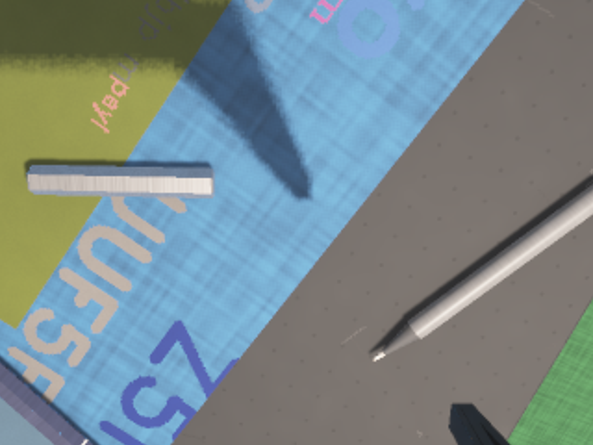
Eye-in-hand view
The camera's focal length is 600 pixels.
Looking at the gripper, is the driver bit at 121,180 off to its left or its right? Answer in JSON. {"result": "left"}
Identify whether the end effector should move up or down in the wrist image to point at the driver bit at 121,180. Answer in JSON. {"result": "up"}
Estimate the gripper-frame move that brings the fingertips to the pen at 543,234. [cm] A rough figure will do. Answer in JSON. Positive means right and up and forward. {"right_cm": 10, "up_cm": 2, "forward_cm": 8}
The pencil at 30,405 sits on which side of the fingers, left or right? Answer in JSON. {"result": "left"}
What's the left-right separation from the fingertips to the point at 458,384 (cm)? A rough figure will do. Answer in JSON. Count right as positive. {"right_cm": 8}
Aligning with the point at 258,117. Lateral correction? Vertical correction (cm)? A rough figure will do. Answer in JSON. Use signs: + is right and up. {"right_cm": 1, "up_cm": 5}
How far back from the lens is the driver bit at 121,180 (cm)? A rough figure will do. Answer in JSON. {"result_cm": 19}
Would the gripper have to move left or right to meet the point at 201,245? Answer in JSON. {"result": "left"}
